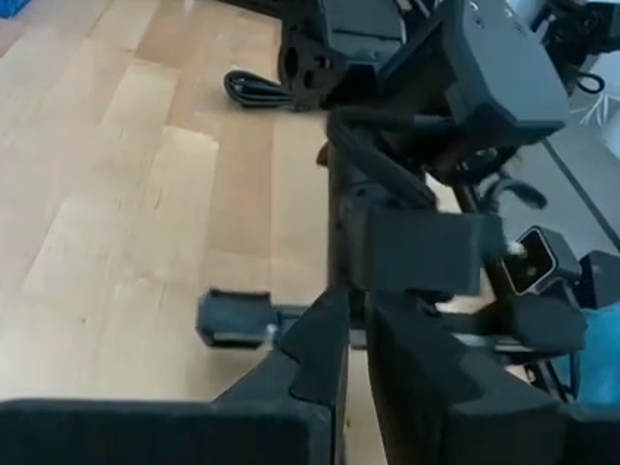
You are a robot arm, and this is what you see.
Of the point at (287, 108) and the point at (385, 320), the more remote from the camera is the point at (287, 108).
The point at (442, 373) has a depth from the camera of 66 mm.
Depth comparison of the point at (310, 133) and the point at (251, 334): the farther is the point at (310, 133).
In camera coordinates, the point at (595, 228) has a depth of 2377 mm.
The depth at the point at (105, 111) is 391 mm.
